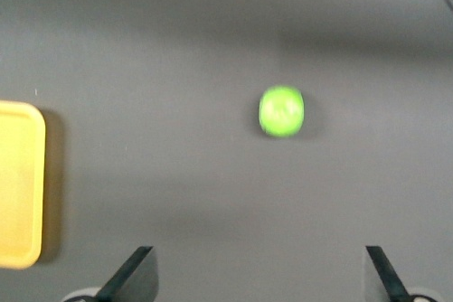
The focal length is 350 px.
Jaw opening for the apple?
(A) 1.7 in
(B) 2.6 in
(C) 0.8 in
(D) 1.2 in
(B)
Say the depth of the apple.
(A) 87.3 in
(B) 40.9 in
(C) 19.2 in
(C)
